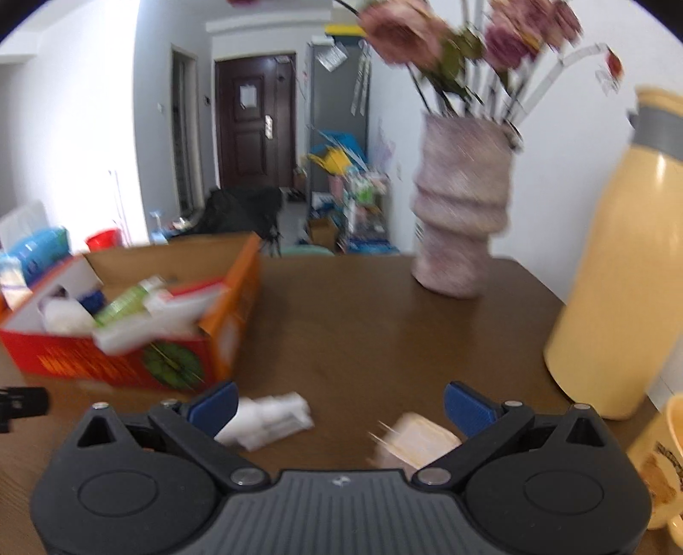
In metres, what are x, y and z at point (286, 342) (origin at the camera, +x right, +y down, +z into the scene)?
(-0.060, 0.036, 0.333)

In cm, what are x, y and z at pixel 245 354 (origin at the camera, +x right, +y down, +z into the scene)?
(-10.0, 4.7, 31.4)

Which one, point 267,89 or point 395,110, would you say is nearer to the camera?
point 395,110

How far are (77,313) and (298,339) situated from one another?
0.28m

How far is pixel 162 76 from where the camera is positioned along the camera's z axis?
210.0 cm

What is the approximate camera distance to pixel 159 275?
0.42 m

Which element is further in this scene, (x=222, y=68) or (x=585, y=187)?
(x=222, y=68)

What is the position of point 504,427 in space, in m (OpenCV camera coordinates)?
(0.043, 0.032, 0.073)

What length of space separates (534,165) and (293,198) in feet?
12.06

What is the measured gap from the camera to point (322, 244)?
215.4cm

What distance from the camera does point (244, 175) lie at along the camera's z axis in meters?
4.19

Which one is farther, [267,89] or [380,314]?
[267,89]

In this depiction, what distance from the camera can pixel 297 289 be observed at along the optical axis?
43.1 centimetres

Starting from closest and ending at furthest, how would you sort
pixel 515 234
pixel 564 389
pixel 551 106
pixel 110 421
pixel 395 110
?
pixel 110 421
pixel 564 389
pixel 551 106
pixel 515 234
pixel 395 110

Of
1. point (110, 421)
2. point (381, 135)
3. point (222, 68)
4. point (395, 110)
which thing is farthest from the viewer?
point (222, 68)

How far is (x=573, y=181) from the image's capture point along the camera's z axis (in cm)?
42.7

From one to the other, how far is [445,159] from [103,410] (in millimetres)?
381

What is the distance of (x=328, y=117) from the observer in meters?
2.45

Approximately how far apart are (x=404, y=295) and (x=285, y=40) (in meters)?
4.61

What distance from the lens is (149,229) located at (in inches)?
94.62

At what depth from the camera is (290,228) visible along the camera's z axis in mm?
2979

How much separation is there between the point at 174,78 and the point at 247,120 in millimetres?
1394

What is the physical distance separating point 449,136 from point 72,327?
1.612 feet
